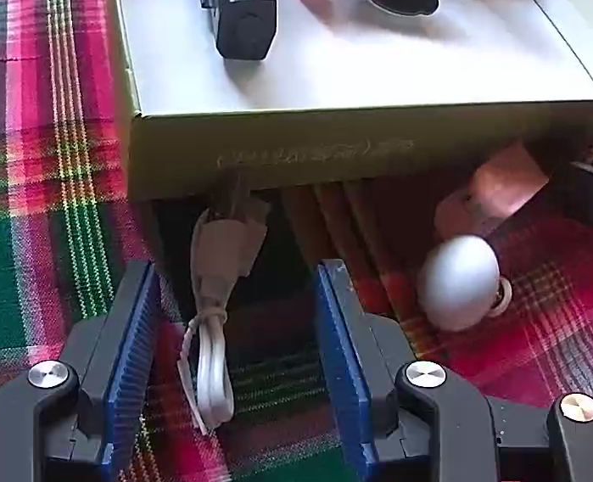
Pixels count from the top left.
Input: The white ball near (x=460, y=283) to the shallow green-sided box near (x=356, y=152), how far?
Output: Around 4.6 centimeters.
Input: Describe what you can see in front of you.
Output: A box with a white top and an olive-green side sits on a checked cloth, with some dark objects resting on top of it. In front of it are a tied-up white cord and, to the right, a smooth, rounded white object near something orange-pink. My open gripper, with its blue ridged pads, reaches in from the bottom of the view.
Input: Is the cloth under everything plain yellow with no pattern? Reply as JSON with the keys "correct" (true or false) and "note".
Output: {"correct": false, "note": "The cloth has a plaid pattern, with red, pink and green among its colours."}
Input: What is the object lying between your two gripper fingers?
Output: It's a bundled white cable.
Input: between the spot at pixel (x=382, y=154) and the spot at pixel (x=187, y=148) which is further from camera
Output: The spot at pixel (x=382, y=154).
